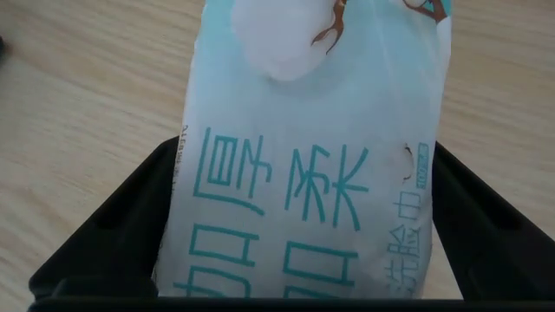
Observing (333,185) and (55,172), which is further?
(55,172)

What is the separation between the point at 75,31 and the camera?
0.191m

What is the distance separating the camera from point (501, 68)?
16.0cm

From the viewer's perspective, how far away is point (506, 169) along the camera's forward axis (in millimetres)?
148

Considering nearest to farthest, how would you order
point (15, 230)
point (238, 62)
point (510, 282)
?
point (510, 282) → point (238, 62) → point (15, 230)

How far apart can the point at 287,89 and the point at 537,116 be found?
15.1cm

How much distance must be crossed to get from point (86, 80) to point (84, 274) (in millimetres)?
160

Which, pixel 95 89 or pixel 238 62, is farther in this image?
pixel 95 89

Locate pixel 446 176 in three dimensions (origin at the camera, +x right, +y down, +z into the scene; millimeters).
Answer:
(55, 7, 92)

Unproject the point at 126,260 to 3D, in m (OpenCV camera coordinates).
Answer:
(-0.037, 0.026, 0.070)

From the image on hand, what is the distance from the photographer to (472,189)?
0.285 feet

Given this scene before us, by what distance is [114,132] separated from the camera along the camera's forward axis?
0.559ft

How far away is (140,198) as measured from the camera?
0.276 ft

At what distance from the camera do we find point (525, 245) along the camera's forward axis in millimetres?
70

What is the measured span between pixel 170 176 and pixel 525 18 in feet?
0.700

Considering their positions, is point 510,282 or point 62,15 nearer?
point 510,282

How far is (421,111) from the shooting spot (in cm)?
9.0

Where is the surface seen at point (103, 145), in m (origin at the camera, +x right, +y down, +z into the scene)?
(-0.103, -0.006, 0.169)

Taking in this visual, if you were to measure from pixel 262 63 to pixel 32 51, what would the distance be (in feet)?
0.620

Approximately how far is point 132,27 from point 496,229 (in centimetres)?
21.7

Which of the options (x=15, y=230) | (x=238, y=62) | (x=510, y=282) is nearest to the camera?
(x=510, y=282)

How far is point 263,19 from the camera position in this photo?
0.101 m
